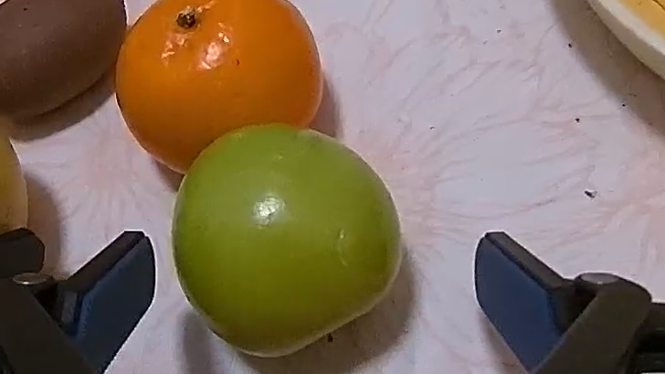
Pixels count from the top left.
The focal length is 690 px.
<question>If the kiwi at (x=53, y=37) and the green apple at (x=287, y=231) swapped places, on which side of the kiwi at (x=53, y=37) would the green apple at (x=287, y=231) then be in the image, right or left?</question>
<answer>Left</answer>
<question>Suppose a sound pulse were emitted from the camera. Which would it hit later, the green apple at (x=287, y=231) or the kiwi at (x=53, y=37)?</question>
<answer>The kiwi</answer>
<question>If someone looks at a mirrored copy of this photo, which side, left or right, should they search for the kiwi at (x=53, y=37)?</question>
<answer>Right</answer>
<question>Considering only the green apple at (x=287, y=231) and the kiwi at (x=53, y=37), is the green apple at (x=287, y=231) in the foreground or the background?</question>
<answer>The foreground</answer>
